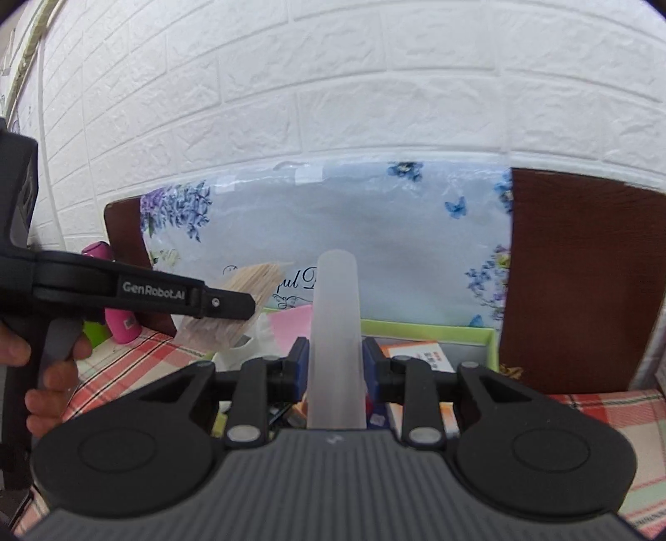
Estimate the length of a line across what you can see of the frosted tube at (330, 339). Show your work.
Actual size ≈ 2.4 cm
Opposite edges: (309, 339), (361, 340)
Size in the image = sqrt((361 - 309)^2 + (340 - 339)^2) = 52 px
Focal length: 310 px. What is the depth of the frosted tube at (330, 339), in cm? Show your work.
Distance from the camera = focal length * actual size / size in the image = 310 * 2.4 / 52 = 14.3 cm
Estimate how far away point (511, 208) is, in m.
0.232
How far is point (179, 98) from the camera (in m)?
0.330
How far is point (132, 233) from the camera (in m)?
0.441
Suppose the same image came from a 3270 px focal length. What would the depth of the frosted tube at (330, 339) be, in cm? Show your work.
Distance from the camera = focal length * actual size / size in the image = 3270 * 2.4 / 52 = 150.9 cm
